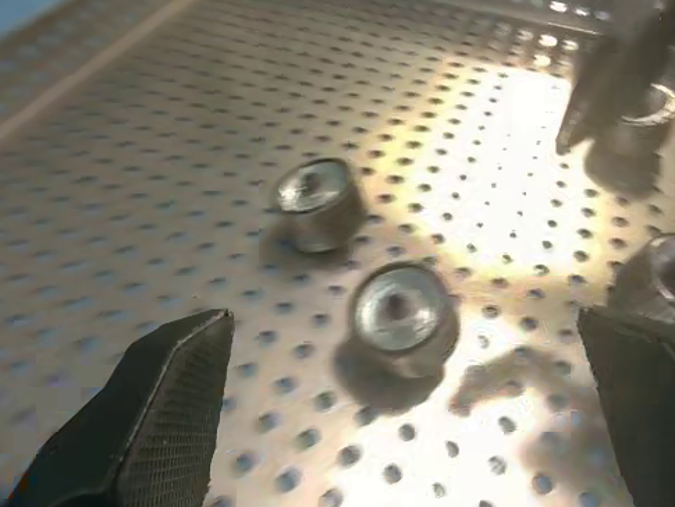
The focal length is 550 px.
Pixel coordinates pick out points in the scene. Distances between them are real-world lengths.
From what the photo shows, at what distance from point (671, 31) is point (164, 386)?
6.22 inches

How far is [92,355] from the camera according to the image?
205 millimetres

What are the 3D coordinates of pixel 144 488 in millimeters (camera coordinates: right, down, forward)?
(-23, 28, 63)

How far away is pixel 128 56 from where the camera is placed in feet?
1.135

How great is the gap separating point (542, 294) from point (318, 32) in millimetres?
238

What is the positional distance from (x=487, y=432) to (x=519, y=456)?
0.041 feet

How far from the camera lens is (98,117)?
30.4cm

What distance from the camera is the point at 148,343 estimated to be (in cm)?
8.3

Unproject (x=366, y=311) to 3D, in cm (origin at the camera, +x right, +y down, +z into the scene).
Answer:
(1.0, 2.0, 19.0)

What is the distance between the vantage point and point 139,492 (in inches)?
2.45

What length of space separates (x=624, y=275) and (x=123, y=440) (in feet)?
0.715

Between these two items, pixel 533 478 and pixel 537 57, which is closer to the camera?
pixel 533 478

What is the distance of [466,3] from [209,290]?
0.297 meters

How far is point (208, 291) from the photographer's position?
0.736 feet

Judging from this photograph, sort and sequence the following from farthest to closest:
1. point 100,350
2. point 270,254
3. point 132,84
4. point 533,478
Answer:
point 132,84 > point 270,254 > point 100,350 > point 533,478

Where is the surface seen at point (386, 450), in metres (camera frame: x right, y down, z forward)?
(0.016, 0.066, 0.179)

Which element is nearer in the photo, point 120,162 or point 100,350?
point 100,350

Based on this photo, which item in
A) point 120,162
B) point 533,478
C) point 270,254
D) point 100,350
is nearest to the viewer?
point 533,478

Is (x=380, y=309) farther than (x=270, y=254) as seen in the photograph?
No

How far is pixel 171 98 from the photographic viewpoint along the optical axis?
0.316 m

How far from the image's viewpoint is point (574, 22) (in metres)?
0.372

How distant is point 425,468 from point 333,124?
0.193 meters

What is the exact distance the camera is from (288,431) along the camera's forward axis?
184mm
